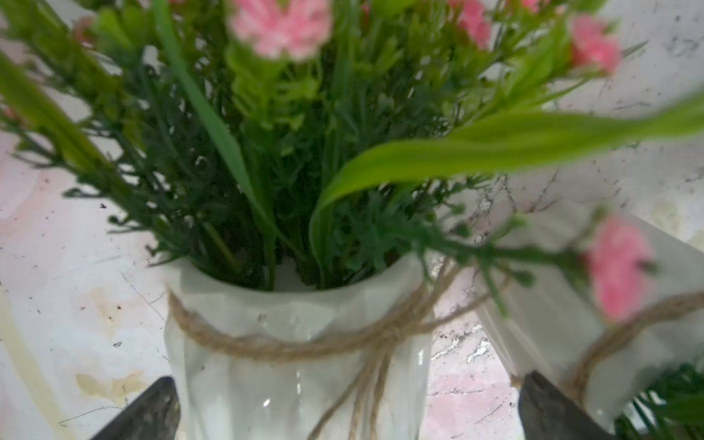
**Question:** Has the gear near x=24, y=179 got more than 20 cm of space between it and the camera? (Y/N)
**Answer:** There isn't a gear in this view.

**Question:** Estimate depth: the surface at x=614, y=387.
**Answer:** About 11.0 cm

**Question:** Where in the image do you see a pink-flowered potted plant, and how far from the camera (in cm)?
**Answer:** x=288, y=381, 8.7 cm

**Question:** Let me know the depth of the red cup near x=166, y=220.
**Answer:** This image doesn't seem to have a red cup in it.

